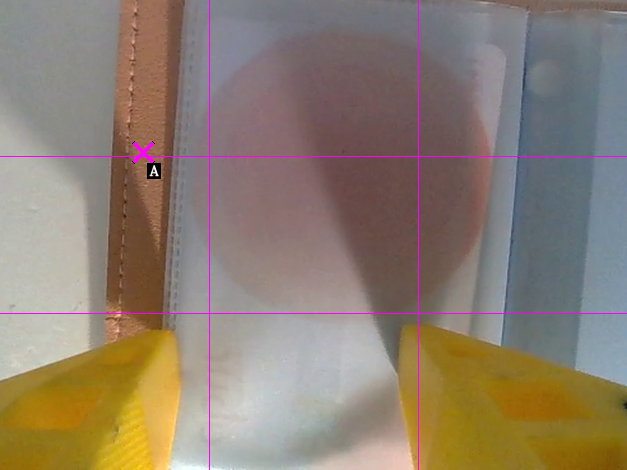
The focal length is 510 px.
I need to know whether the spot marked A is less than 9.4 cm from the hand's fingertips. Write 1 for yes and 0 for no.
1

